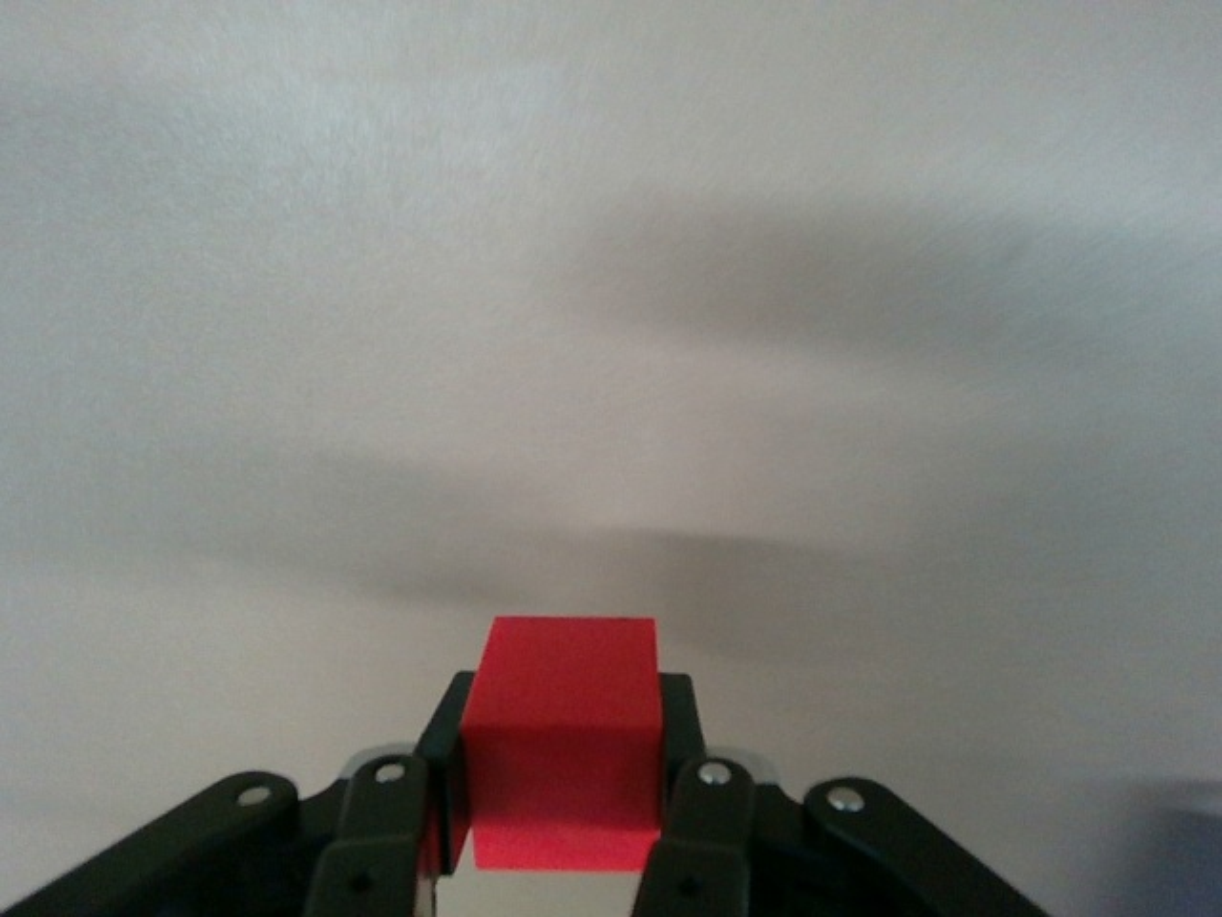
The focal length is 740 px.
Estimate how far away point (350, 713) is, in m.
0.230
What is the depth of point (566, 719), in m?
0.130
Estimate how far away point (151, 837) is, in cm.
10.2
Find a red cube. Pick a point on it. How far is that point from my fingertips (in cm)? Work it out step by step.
Where the fingertips would meet: pixel (570, 746), depth ≈ 16.4 cm
Red cube: pixel (564, 734), depth ≈ 12.9 cm
Ahead = object depth - fingertip depth = 12.9 - 16.4 = -3.5 cm
Right of the fingertips ≈ 0.1 cm
Down from the fingertips ≈ -1.6 cm
Distance = √(ahead² + right² + down²) = √((-3.5)² + 0.1² + (-1.6)²) = 3.8 cm
